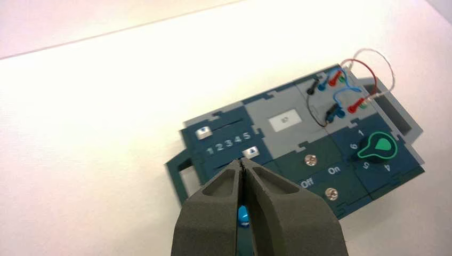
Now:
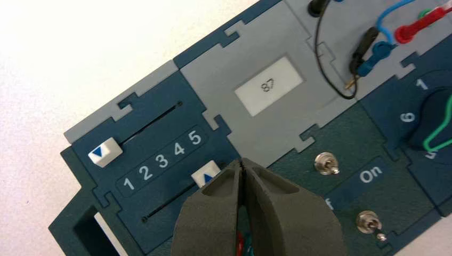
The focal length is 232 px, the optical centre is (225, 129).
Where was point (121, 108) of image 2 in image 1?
[213, 116]
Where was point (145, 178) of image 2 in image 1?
[219, 149]
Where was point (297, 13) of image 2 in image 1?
[301, 92]
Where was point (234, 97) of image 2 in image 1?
[267, 122]
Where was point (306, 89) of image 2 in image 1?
[303, 124]
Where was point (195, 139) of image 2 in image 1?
[246, 136]
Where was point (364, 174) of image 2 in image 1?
[330, 169]
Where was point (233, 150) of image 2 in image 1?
[263, 145]
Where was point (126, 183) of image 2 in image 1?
[208, 150]
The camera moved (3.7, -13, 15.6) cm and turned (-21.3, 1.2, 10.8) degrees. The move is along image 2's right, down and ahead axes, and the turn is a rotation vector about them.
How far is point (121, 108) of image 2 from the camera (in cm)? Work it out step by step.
In image 1: (213, 116)
Lens distortion: small
Without the rotation = (213, 116) rotated by (21.3, -1.2, -10.8) degrees = (196, 27)
Disparity in y = 27 - 108 = -81 px
Pixels from centre = 27 - 129 = -102 px
Depth = (focal length × move down - pixels from centre × move ahead) / disparity = (232 × (-13) - (-102) × 15.6) / (-81) = (-3016 - (-1591.2)) / (-81) = -1424.8 / (-81) = 17.6 cm
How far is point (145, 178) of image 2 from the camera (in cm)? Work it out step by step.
In image 1: (219, 149)
Lens distortion: small
Without the rotation = (219, 149) rotated by (21.3, -1.2, -10.8) degrees = (209, 63)
Disparity in y = 63 - 178 = -115 px
Pixels from centre = 63 - 129 = -66 px
Depth = (focal length × move down - pixels from centre × move ahead) / disparity = (232 × (-13) - (-66) × 15.6) / (-115) = (-3016 - (-1029.6)) / (-115) = -1986.4 / (-115) = 17.3 cm
